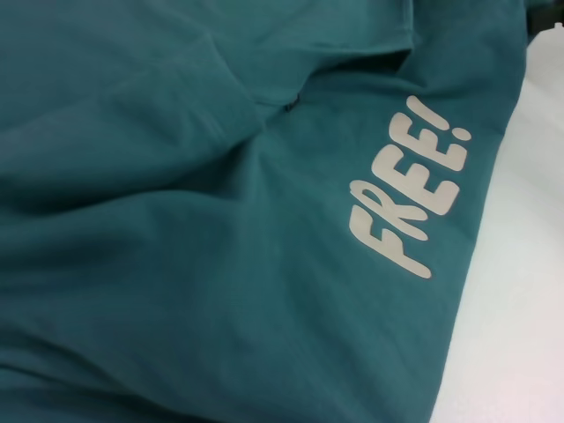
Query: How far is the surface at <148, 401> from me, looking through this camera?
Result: 205 millimetres
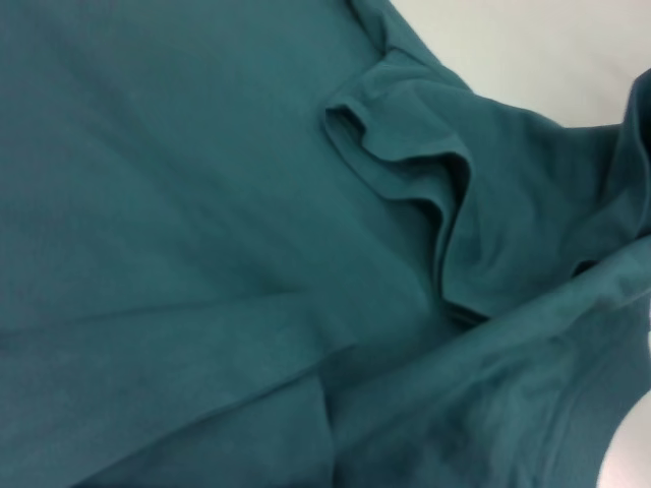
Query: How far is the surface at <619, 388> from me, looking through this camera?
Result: 299 millimetres
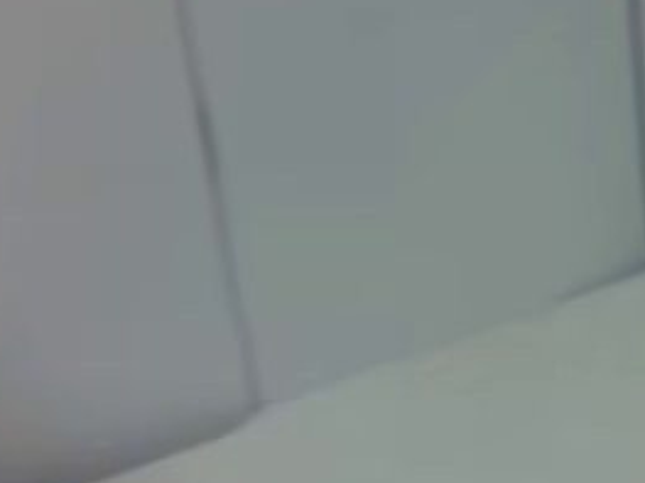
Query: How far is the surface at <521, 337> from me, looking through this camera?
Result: 1047 millimetres
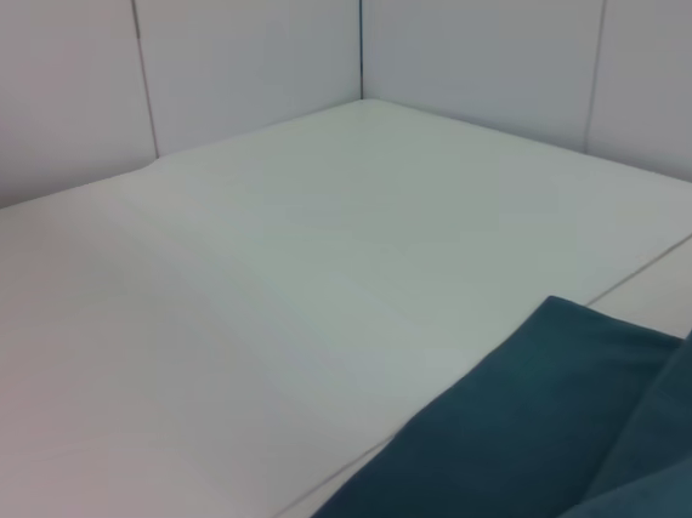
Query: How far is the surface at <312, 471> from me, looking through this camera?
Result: 470 millimetres
